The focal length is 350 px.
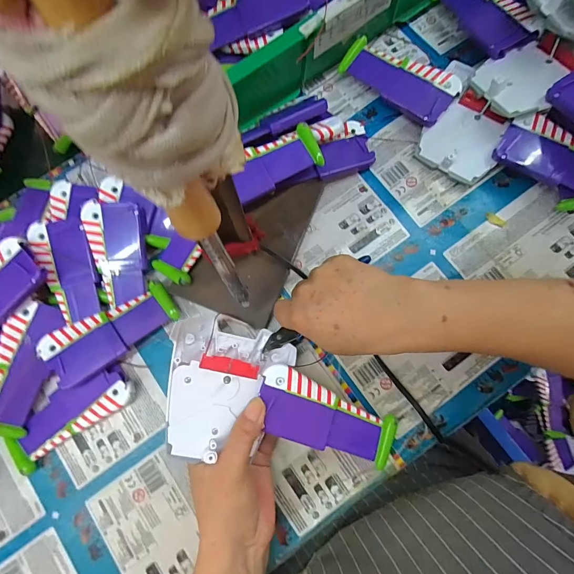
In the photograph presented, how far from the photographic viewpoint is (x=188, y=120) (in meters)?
0.106

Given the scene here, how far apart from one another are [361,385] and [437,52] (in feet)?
1.205

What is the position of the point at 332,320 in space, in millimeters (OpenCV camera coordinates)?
(34, 25, 258)

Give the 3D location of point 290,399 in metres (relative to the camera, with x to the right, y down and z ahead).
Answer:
(0.003, 0.091, 0.283)

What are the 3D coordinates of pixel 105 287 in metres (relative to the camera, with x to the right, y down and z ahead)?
(-0.175, 0.000, 0.334)

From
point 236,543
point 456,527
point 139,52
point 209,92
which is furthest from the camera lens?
point 236,543

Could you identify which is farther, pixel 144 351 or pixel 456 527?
pixel 144 351

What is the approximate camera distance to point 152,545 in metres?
0.306

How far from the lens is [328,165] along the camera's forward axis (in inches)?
13.72

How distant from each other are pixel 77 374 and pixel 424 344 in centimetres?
29.3

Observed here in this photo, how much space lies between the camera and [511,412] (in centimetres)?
69.8

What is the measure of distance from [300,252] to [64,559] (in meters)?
0.347

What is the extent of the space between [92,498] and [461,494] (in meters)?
0.310

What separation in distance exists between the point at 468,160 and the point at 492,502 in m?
0.296

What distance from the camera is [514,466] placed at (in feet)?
0.862

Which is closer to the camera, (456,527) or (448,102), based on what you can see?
(456,527)

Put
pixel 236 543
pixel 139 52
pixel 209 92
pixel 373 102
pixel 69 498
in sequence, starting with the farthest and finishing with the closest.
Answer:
pixel 373 102 → pixel 69 498 → pixel 236 543 → pixel 209 92 → pixel 139 52

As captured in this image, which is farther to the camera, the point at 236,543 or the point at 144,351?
the point at 144,351

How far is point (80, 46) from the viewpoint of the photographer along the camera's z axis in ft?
0.262

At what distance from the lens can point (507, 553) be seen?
0.197m

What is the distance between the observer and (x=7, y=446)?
0.316m

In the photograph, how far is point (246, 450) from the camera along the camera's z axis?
0.255m

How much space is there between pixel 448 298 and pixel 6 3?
244 millimetres
